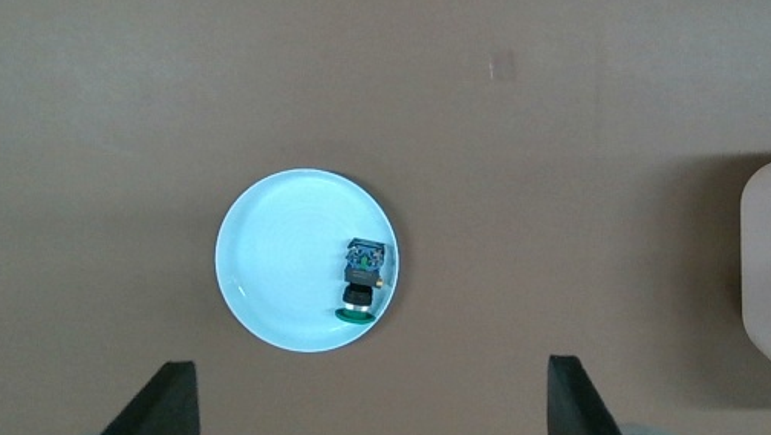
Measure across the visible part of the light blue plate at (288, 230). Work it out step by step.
Physical span: about 18.4 cm
Opposite edges: (307, 169), (307, 351)
Span in pixels = 351 - 169 = 182 px
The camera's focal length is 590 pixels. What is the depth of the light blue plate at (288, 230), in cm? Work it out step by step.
Depth = focal length * physical span / span in pixels = 590 * 18.4 / 182 = 59.6 cm
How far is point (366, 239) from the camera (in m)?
0.597
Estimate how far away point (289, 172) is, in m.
0.589
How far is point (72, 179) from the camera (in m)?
0.617
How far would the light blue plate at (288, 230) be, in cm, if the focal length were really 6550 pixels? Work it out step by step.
Depth = focal length * physical span / span in pixels = 6550 * 18.4 / 182 = 662.2 cm
